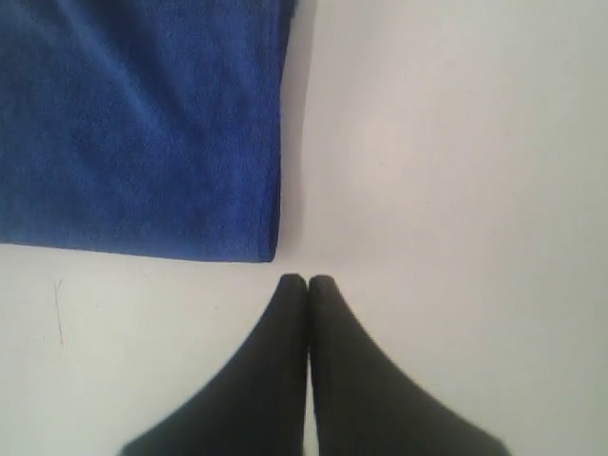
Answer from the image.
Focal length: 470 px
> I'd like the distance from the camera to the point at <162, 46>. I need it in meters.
0.271 m.
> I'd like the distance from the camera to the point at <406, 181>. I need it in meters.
0.269 m.
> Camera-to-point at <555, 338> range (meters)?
0.257 m.
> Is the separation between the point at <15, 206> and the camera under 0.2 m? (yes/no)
No.
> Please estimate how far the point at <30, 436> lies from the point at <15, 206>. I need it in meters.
0.144 m.
